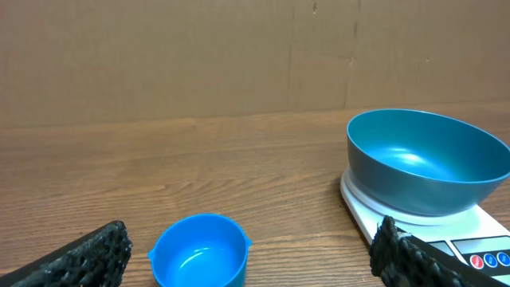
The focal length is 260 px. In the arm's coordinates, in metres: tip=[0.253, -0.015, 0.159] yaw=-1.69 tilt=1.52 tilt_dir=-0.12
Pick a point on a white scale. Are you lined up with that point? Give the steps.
White scale: at (446, 233)
Going straight down, the gripper lands: below the picture
Error right in the picture ≈ 0.209 m
Error up in the picture ≈ 0.130 m
Picture right, in the arm's axes = (cos(yaw), sin(yaw)) = (cos(-1.69), sin(-1.69)) = (-0.119, -0.993)
Picture up, in the arm's axes = (-sin(yaw), cos(yaw)) = (0.993, -0.119)
Move = error right * picture right + error up * picture up = 0.209 * (-0.119, -0.993) + 0.130 * (0.993, -0.119) = (0.104, -0.223) m
New position = tip + move = (0.253, -0.015) + (0.104, -0.223) = (0.357, -0.238) m
Length of the move = sqrt(0.104^2 + (-0.223)^2) = 0.246 m
Lined up (within 0.02 m)? 0.246 >= 0.02, so no
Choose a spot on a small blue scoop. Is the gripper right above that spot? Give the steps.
Small blue scoop: at (199, 251)
Going straight down, the gripper lands: below the picture
Error right in the picture ≈ -0.058 m
Error up in the picture ≈ 0.118 m
Picture right, in the arm's axes = (cos(yaw), sin(yaw)) = (cos(-1.69), sin(-1.69)) = (-0.119, -0.993)
Picture up, in the arm's axes = (-sin(yaw), cos(yaw)) = (0.993, -0.119)
Move = error right * picture right + error up * picture up = -0.058 * (-0.119, -0.993) + 0.118 * (0.993, -0.119) = (0.124, 0.044) m
New position = tip + move = (0.253, -0.015) + (0.124, 0.044) = (0.377, 0.029) m
Length of the move = sqrt(0.124^2 + 0.044^2) = 0.132 m
Lined up (within 0.02 m)? 0.132 >= 0.02, so no
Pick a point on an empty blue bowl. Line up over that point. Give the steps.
Empty blue bowl: at (427, 162)
Going straight down, the gripper lands: below the picture
Error right in the picture ≈ 0.240 m
Error up in the picture ≈ 0.234 m
Picture right, in the arm's axes = (cos(yaw), sin(yaw)) = (cos(-1.69), sin(-1.69)) = (-0.119, -0.993)
Picture up, in the arm's axes = (-sin(yaw), cos(yaw)) = (0.993, -0.119)
Move = error right * picture right + error up * picture up = 0.240 * (-0.119, -0.993) + 0.234 * (0.993, -0.119) = (0.204, -0.266) m
New position = tip + move = (0.253, -0.015) + (0.204, -0.266) = (0.457, -0.281) m
Length of the move = sqrt(0.204^2 + (-0.266)^2) = 0.335 m
Lined up already (within 0.02 m)? 0.335 >= 0.02, so no
